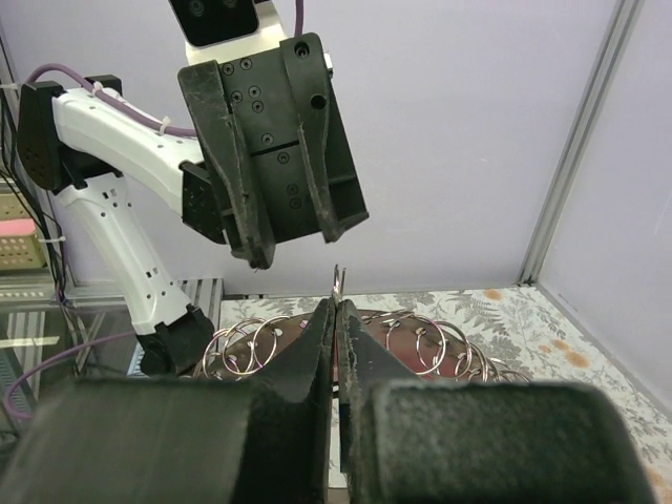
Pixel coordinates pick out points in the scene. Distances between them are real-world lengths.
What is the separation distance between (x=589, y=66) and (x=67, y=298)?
1087 millimetres

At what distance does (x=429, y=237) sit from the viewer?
0.915 metres

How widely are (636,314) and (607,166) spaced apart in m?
0.283

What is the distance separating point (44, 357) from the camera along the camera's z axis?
65.5cm

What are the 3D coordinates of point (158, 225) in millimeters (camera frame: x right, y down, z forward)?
(-350, -61, 788)

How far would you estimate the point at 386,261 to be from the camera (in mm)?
930

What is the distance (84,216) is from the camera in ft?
1.511

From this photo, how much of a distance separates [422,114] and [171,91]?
44.2 cm

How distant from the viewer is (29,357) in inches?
25.64

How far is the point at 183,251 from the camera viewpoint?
827 mm

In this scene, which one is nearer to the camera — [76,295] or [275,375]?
[275,375]

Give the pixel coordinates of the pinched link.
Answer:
(337, 280)

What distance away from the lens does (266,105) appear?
215 millimetres

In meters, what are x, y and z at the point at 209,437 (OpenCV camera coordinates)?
(-0.010, 0.014, 0.032)

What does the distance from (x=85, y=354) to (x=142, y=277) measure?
282mm

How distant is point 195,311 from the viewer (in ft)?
1.794

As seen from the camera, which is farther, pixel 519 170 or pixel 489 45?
pixel 519 170

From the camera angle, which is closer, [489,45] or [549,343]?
[489,45]
